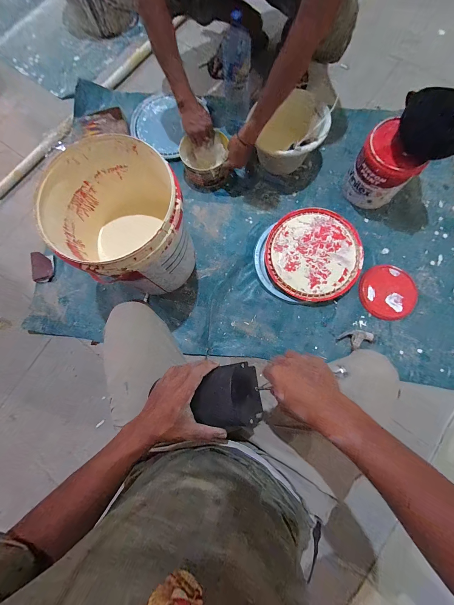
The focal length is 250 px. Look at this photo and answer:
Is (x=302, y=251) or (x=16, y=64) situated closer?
(x=302, y=251)

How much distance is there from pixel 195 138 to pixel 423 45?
3.492 ft

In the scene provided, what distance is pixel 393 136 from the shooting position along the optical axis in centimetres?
69.0

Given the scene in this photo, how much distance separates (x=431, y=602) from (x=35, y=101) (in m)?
2.09

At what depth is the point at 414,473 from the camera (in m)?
0.26

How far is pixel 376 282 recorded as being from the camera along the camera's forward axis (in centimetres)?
81.2

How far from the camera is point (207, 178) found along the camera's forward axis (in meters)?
0.86

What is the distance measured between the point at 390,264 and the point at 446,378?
387 mm

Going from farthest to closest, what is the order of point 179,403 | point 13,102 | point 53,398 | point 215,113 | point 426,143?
point 13,102 → point 215,113 → point 53,398 → point 426,143 → point 179,403

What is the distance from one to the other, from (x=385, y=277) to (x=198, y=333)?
64.4 centimetres

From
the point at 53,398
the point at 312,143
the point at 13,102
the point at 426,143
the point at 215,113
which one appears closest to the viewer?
the point at 426,143

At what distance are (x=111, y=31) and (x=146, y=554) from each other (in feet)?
5.59

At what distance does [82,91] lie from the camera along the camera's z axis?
0.97 metres

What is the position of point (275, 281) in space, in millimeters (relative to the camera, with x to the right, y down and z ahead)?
(159, -68, 812)

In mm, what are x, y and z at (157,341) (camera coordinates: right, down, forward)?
(-171, 97, 603)

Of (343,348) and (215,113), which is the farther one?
(215,113)

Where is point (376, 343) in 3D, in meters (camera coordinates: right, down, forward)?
(0.471, 0.130, 0.773)

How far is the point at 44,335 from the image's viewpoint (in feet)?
2.80

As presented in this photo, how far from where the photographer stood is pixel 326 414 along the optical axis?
306mm

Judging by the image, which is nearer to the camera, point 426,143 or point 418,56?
point 426,143

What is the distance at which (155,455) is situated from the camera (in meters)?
0.46

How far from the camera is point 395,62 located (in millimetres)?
1035

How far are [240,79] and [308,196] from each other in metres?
0.42
